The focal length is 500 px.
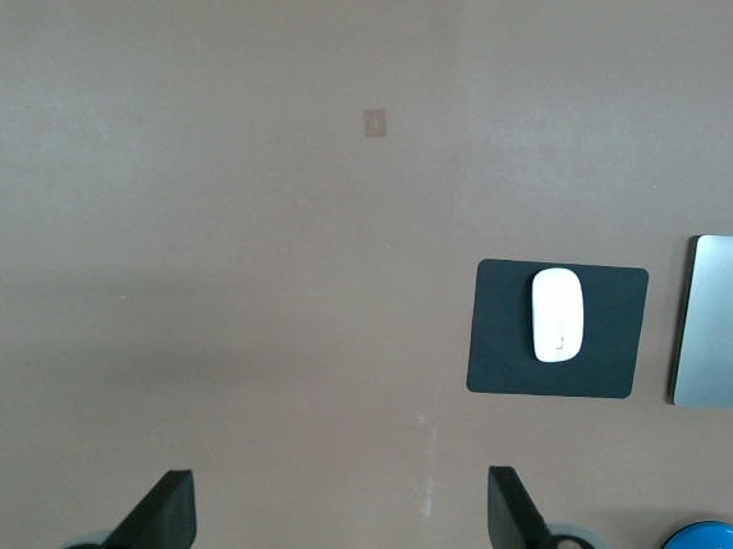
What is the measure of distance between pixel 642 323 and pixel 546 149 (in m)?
0.239

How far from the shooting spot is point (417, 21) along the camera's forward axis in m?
0.533

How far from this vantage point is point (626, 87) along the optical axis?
546 mm

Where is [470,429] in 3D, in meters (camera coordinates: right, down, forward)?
(0.127, 0.190, 0.599)

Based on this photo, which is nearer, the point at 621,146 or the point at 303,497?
the point at 621,146

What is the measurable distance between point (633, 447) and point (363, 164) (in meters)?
0.482

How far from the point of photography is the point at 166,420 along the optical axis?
591 mm

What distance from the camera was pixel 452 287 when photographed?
57.5 centimetres

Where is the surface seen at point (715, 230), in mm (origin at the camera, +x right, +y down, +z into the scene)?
(409, -51, 570)

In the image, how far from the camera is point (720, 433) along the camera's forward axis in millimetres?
606

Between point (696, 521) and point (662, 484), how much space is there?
0.243 ft

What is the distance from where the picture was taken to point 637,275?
0.576m

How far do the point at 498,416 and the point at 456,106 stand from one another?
366 mm

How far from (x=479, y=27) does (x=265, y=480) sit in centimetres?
57.8

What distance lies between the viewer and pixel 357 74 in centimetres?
54.0

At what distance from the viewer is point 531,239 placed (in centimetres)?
56.9

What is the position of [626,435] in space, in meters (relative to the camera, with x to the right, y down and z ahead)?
(0.324, 0.202, 0.604)

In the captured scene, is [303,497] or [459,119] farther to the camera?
[303,497]

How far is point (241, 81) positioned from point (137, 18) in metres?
0.122

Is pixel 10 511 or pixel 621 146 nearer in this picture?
pixel 621 146

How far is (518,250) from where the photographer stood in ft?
1.871
